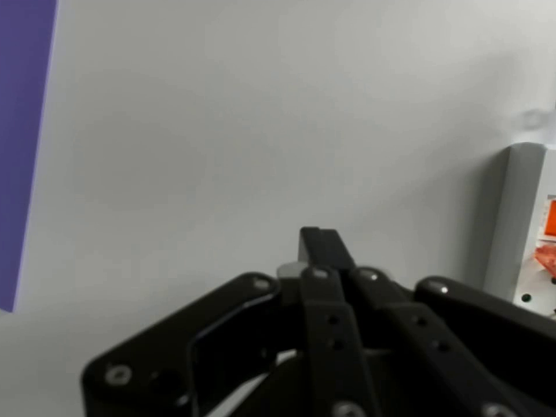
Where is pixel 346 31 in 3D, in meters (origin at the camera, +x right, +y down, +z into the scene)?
(0.043, -0.113, 0.275)

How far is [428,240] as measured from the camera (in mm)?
292

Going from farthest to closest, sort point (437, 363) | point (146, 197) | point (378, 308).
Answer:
point (146, 197) → point (378, 308) → point (437, 363)

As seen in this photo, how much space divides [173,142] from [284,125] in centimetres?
8.0

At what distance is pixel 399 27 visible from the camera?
0.890 ft

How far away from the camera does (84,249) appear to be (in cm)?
32.4

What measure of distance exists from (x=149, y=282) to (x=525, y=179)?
26.0 centimetres

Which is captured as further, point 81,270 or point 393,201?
point 81,270

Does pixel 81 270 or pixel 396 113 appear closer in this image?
pixel 396 113

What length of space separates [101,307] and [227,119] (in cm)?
18.1

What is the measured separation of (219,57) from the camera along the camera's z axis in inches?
11.28

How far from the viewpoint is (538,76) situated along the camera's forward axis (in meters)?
0.27

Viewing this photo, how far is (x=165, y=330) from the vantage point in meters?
0.10

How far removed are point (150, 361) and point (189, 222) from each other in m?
0.23

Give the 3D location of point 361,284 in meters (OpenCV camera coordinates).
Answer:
(0.024, 0.022, 0.126)

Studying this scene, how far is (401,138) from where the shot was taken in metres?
0.28

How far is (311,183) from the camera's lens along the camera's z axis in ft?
0.97

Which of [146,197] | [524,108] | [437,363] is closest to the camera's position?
[437,363]

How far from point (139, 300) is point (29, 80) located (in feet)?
0.61

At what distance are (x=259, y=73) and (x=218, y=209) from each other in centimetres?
9.8

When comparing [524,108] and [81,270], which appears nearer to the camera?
[524,108]

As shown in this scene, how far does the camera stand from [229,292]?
11.6 centimetres

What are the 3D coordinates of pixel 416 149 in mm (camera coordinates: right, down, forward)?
(89, -38, 283)
